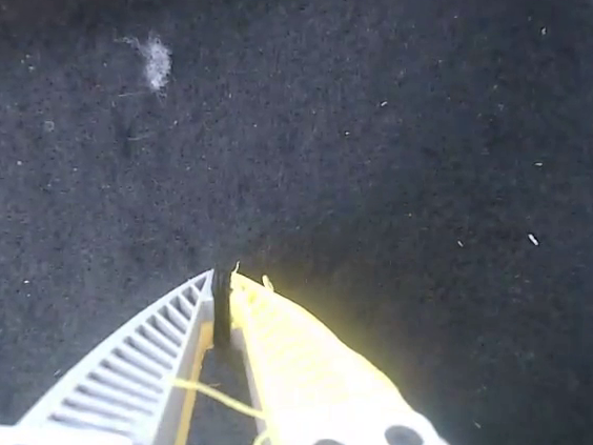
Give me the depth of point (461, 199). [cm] Point (461, 199) sits about 13.4 cm away.
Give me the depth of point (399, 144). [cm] Point (399, 144) sits about 13.5 cm away.
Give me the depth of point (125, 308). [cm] Point (125, 308) sits about 13.3 cm away.
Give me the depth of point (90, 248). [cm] Point (90, 248) sits about 13.4 cm away.
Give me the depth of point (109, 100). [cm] Point (109, 100) sits about 13.7 cm away.
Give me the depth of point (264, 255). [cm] Point (264, 255) sits about 13.4 cm away.
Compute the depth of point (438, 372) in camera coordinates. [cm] Around 13.1 cm.
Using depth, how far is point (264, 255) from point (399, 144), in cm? It's about 4.9 cm.
